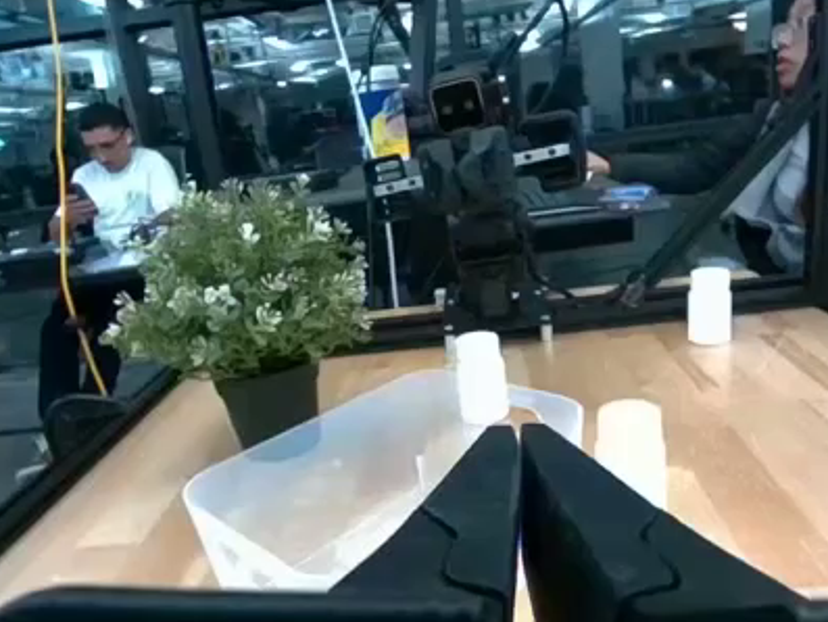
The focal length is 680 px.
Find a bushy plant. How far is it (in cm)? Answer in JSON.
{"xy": [253, 268], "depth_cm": 47.0}
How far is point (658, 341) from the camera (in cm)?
70.0
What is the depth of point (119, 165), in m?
2.637
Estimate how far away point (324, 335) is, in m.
0.494
